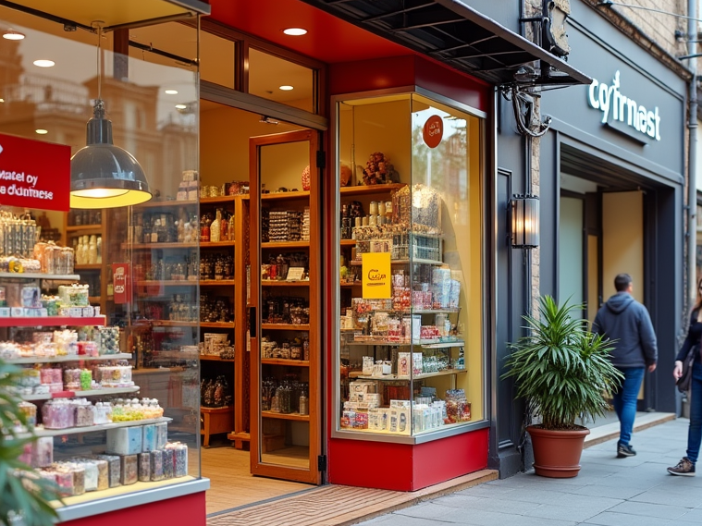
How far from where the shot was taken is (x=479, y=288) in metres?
8.36

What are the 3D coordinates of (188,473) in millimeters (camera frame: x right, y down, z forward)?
(-909, 1177, 5303)

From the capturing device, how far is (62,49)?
5.19 metres

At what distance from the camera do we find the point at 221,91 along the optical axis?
6632 millimetres

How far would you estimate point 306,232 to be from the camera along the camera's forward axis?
7.98m

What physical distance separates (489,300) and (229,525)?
3279 millimetres

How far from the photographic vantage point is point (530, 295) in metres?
9.05

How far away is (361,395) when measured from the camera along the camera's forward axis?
769cm

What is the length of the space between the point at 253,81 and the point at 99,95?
180cm

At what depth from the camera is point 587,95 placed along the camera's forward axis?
1029cm

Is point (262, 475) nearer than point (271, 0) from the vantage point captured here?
No

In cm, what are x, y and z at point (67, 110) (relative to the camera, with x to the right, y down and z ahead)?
(-159, -86, 527)

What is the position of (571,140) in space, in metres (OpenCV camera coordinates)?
(2.29, -1.28, 9.97)

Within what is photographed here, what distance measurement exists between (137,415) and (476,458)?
12.6ft

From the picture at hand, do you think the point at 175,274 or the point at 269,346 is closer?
the point at 175,274

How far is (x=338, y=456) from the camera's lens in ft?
25.1

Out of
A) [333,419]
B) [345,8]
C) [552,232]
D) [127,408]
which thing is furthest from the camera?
[552,232]

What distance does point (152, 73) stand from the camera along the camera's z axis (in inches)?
218

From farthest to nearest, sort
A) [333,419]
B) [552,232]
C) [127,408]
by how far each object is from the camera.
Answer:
[552,232]
[333,419]
[127,408]

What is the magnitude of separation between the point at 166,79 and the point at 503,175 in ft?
12.9

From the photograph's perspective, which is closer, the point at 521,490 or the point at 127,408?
the point at 127,408

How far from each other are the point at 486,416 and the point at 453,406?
42cm

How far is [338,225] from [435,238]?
0.86m
